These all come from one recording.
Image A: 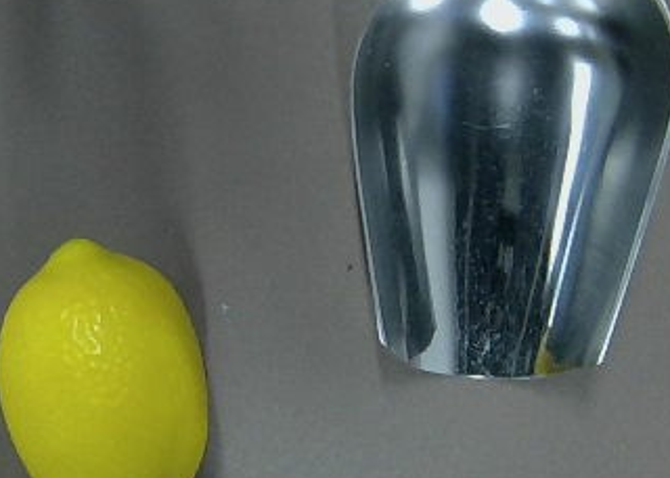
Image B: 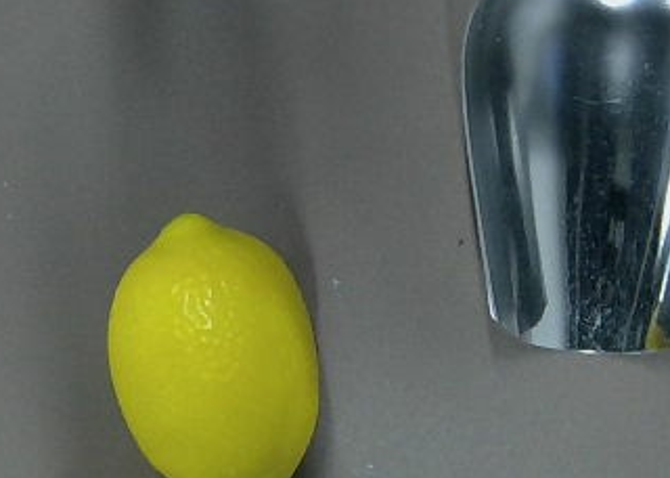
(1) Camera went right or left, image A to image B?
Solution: Left
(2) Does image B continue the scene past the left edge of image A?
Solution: Yes
